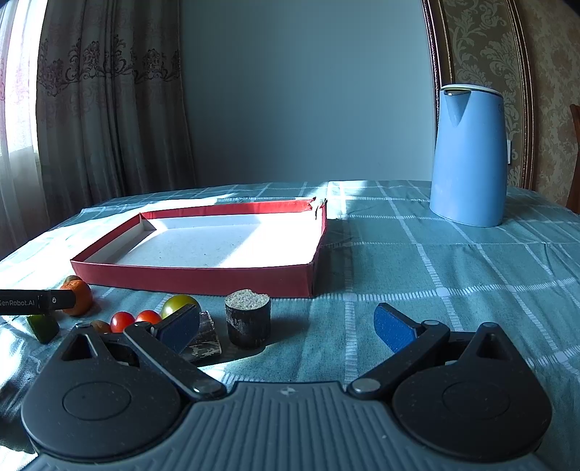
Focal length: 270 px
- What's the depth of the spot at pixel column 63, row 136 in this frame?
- 29.9 inches
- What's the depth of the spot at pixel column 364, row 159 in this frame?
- 42.4 inches
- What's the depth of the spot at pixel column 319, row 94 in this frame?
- 41.1 inches
